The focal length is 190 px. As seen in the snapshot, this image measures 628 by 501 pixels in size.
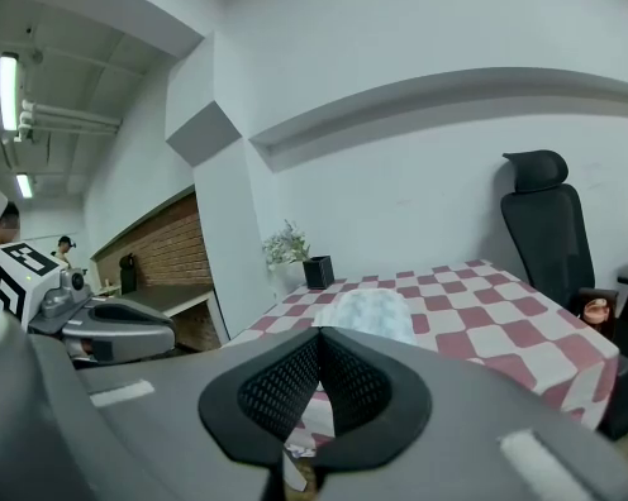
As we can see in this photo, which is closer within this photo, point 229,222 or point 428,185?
point 428,185

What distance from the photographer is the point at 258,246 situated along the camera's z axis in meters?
0.819

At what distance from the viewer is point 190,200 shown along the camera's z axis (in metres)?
1.269

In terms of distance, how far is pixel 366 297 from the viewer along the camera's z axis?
37.7cm

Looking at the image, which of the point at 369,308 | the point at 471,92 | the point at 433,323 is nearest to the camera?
the point at 369,308

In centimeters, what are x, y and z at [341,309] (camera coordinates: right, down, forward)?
(5.2, 11.5, 36.3)

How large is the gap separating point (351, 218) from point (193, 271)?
131.7 centimetres

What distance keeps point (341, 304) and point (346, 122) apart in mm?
793

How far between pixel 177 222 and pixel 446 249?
1827 millimetres

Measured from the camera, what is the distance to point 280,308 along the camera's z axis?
659 millimetres

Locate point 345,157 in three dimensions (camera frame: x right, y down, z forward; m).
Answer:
(0.139, -0.418, 0.789)

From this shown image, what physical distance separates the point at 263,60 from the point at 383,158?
2.572ft

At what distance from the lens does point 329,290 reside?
73.7 centimetres

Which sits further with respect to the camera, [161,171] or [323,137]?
[161,171]

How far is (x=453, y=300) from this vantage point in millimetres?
427

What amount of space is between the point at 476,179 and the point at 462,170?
0.070 metres

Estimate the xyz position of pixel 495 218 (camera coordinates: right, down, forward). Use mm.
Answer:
(752, -119, 596)

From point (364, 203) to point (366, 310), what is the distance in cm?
57.8

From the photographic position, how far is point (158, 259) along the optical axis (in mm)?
1617

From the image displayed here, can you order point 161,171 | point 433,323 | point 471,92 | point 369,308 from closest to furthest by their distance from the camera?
point 369,308 → point 433,323 → point 471,92 → point 161,171

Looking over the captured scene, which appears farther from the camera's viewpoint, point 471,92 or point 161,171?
point 161,171

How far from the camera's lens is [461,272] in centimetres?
56.3

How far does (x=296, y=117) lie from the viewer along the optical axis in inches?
26.92
